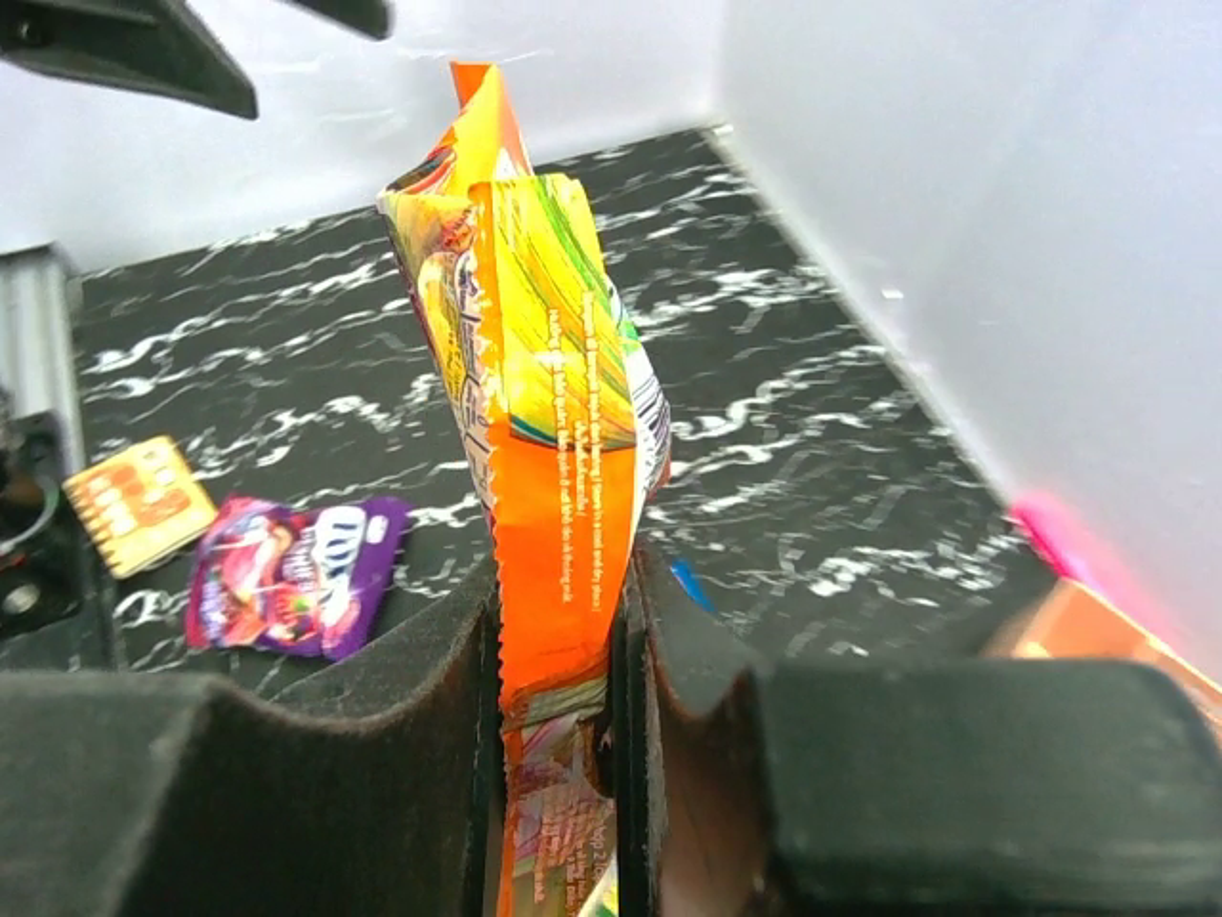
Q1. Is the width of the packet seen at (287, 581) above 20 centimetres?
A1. no

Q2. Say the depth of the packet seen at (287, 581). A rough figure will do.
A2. Around 54 centimetres.

